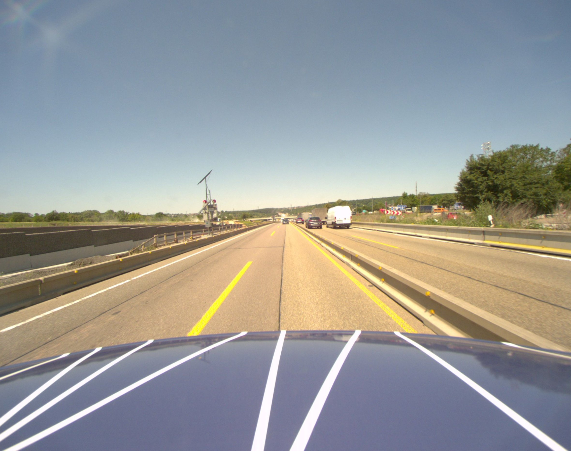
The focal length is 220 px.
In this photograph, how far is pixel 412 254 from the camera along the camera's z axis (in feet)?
30.4

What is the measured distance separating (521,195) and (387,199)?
53.2 ft

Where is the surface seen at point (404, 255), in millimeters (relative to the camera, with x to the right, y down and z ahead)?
(4855, 1205, 9136)

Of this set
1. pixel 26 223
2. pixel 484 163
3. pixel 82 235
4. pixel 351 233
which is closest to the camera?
pixel 351 233

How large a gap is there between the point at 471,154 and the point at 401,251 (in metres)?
31.6

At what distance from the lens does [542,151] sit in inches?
2272

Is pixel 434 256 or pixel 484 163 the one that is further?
pixel 484 163

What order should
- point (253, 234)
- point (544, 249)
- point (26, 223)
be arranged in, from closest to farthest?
1. point (544, 249)
2. point (253, 234)
3. point (26, 223)

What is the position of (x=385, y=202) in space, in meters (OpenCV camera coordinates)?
(12.08, -2.84, 26.70)

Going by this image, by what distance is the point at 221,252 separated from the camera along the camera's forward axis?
1144cm

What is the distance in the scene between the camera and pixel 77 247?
37510 mm

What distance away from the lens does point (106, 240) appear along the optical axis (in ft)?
144

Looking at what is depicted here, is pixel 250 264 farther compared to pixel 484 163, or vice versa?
pixel 484 163

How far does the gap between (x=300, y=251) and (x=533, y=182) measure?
36.3 m

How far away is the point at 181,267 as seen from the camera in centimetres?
822

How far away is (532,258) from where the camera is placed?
7.73 meters

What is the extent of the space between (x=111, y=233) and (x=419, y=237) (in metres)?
53.7

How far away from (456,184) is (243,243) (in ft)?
107

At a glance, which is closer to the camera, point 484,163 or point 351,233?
point 351,233

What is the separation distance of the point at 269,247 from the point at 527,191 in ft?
115

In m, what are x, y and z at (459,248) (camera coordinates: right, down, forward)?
(8.01, 1.07, 10.26)

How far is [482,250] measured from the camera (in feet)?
31.4

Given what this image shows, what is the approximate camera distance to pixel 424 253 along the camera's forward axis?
9.30 meters
